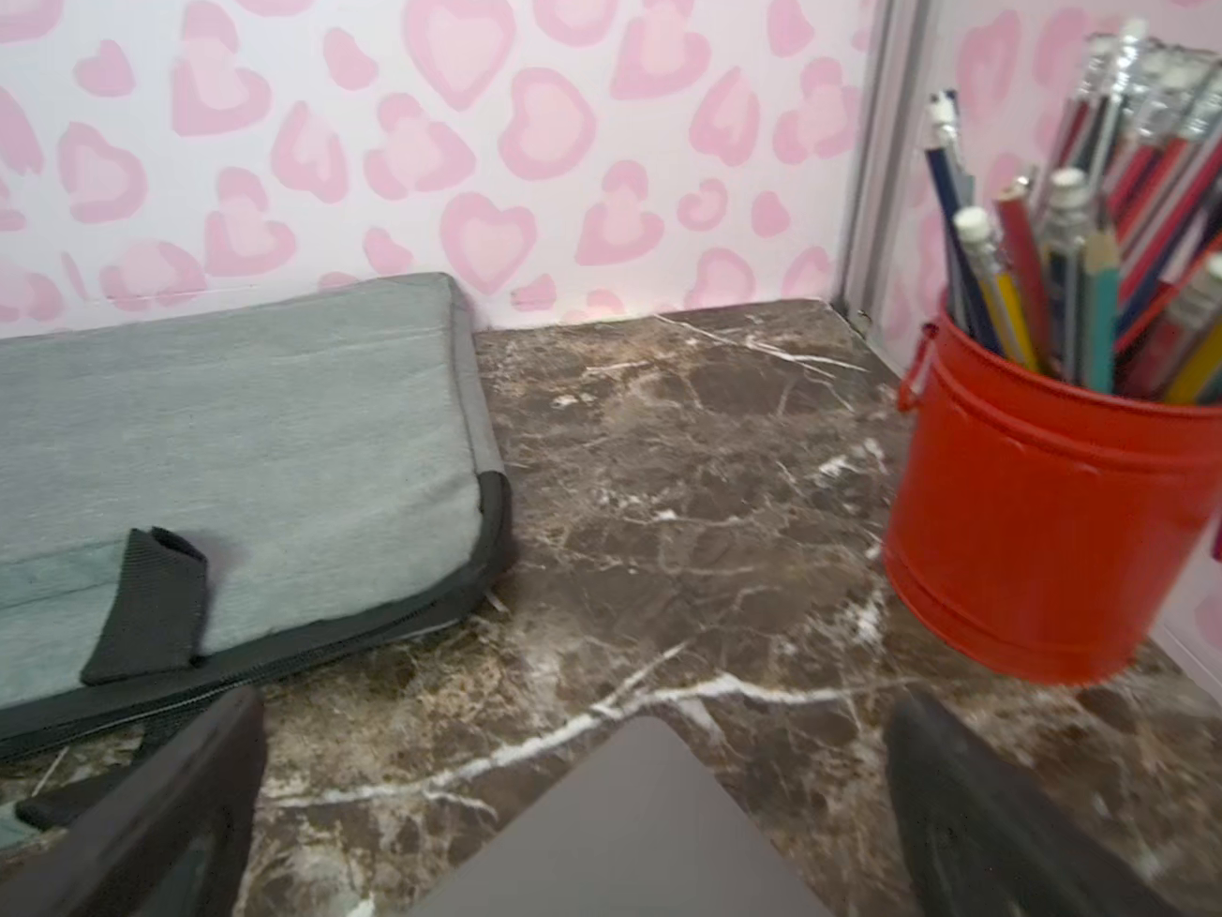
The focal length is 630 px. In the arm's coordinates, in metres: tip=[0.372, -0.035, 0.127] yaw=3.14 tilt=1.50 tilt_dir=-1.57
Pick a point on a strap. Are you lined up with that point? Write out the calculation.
Strap: at (157, 610)
Where the gripper would land if it went straight down: below the image
Error right in the image ≈ -0.166 m
Error up in the image ≈ 0.103 m
Image right, in the arm's axes = (cos(yaw), sin(yaw)) = (cos(3.14), sin(3.14)) = (-1.000, 0.002)
Image up, in the arm's axes = (-sin(yaw), cos(yaw)) = (-0.002, -1.000)
Move = error right · image right + error up · image up = -0.166 · (-1.000, 0.002) + 0.103 · (-0.002, -1.000) = (0.166, -0.103) m
New position = tip + move = (0.372, -0.035) + (0.166, -0.103) = (0.538, -0.138) m
Distance to move = √(0.166² + (-0.103)²) = 0.195 m
Lined up (within 0.02 m)? 0.195 ≥ 0.02, so no
